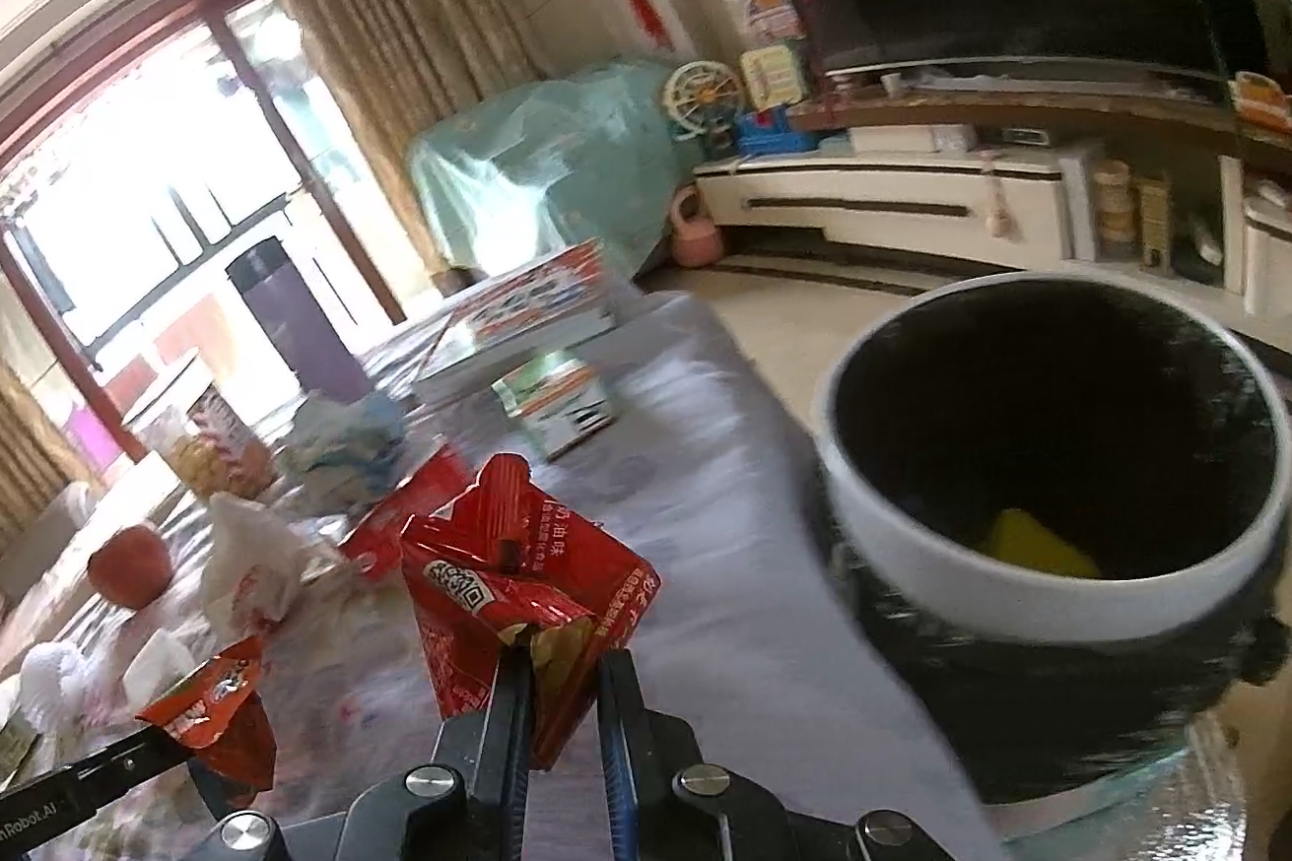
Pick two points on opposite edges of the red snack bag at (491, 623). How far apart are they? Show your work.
Actual size ≈ 5.1 cm
Edge pixels: (440, 710), (562, 506)
Apparent size = sqrt((562 - 440)^2 + (710 - 506)^2) = 238 px
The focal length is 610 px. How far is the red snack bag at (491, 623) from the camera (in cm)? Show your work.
Distance from the camera = focal length * actual size / apparent size = 610 * 5.1 / 238 = 13.1 cm
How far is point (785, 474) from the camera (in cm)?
20.7
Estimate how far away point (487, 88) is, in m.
1.824
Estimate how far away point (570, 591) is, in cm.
12.4
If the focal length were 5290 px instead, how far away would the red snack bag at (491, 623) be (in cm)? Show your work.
Distance from the camera = focal length * actual size / apparent size = 5290 * 5.1 / 238 = 113.4 cm
